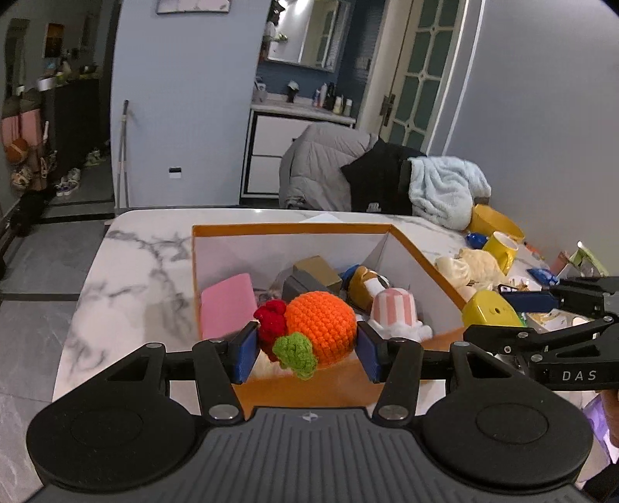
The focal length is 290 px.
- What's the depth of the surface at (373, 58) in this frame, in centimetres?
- 164.3cm.
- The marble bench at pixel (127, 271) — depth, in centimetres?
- 39.4cm.
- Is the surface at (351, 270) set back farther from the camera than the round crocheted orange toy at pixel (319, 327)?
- Yes.
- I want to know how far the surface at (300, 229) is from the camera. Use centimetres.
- 38.3cm.
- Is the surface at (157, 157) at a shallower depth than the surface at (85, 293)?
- No.
